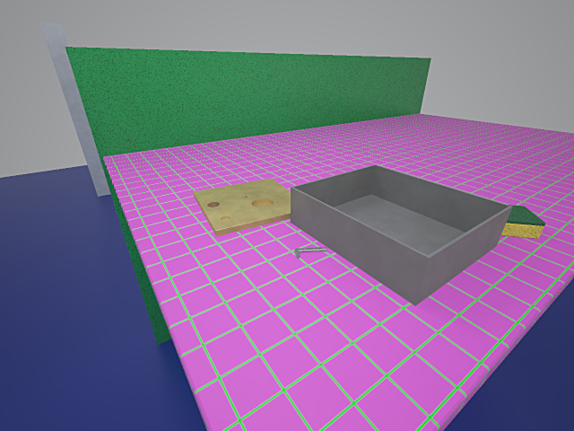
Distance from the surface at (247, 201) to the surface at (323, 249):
22.3 centimeters
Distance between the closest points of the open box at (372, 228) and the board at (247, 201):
0.6 centimeters
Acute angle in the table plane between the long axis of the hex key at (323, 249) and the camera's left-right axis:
5 degrees
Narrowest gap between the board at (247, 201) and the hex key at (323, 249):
10.3 centimeters
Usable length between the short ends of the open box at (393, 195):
26.0 centimeters
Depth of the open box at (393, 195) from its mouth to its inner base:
7.0 centimeters
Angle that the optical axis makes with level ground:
27 degrees
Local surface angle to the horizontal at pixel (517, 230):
89 degrees
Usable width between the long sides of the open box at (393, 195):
22.7 centimeters
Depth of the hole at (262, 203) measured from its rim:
0.9 centimeters
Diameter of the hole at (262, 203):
4.7 centimeters
